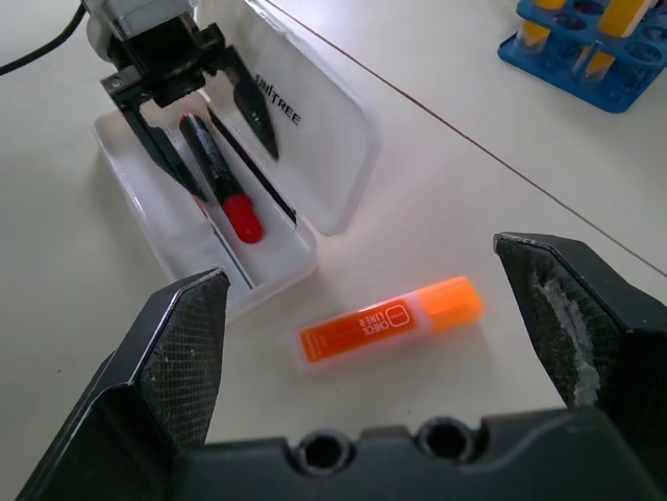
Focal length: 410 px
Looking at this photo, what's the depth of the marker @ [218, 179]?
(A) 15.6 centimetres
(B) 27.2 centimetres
(B) 27.2 centimetres
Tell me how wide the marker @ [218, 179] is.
1.7 centimetres
